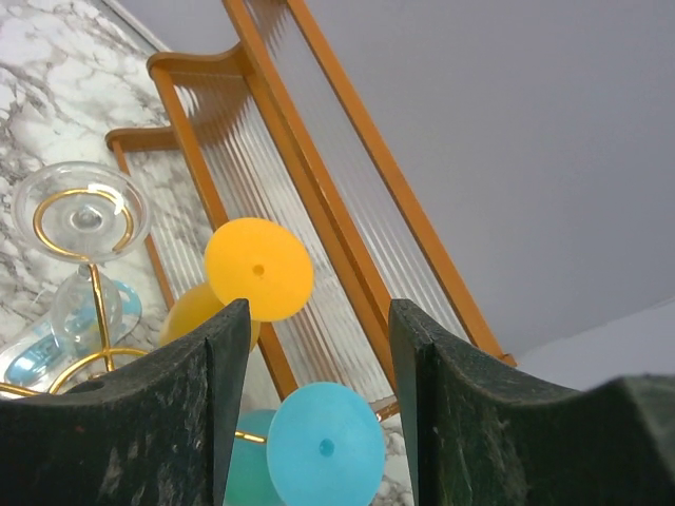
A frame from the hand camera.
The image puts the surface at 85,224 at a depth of 23.9 centimetres.
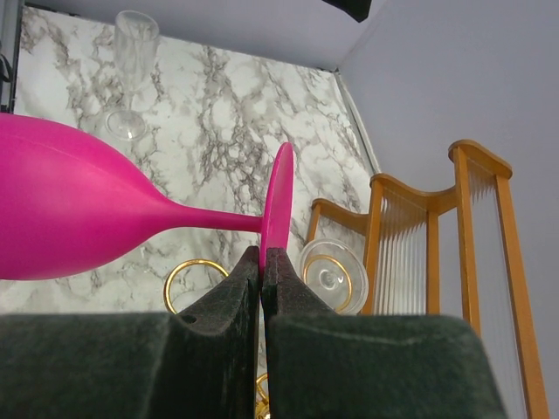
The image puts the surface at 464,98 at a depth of 67.1 centimetres.
